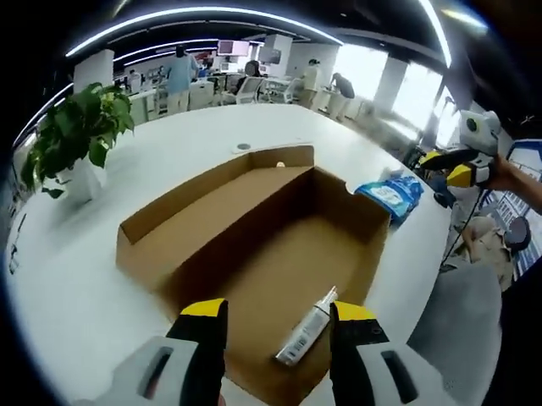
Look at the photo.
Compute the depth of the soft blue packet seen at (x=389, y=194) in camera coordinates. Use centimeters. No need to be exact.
37 centimeters
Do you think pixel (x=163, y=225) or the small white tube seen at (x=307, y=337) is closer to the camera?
the small white tube seen at (x=307, y=337)
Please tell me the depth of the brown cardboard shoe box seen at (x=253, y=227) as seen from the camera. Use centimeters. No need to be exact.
23 centimeters
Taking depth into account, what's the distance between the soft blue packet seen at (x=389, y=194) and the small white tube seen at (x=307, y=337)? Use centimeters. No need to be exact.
37 centimeters
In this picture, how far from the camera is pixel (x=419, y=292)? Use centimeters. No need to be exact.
24 centimeters
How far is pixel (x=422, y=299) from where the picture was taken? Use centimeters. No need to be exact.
23 centimeters
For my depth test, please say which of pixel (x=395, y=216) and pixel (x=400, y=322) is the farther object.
pixel (x=395, y=216)
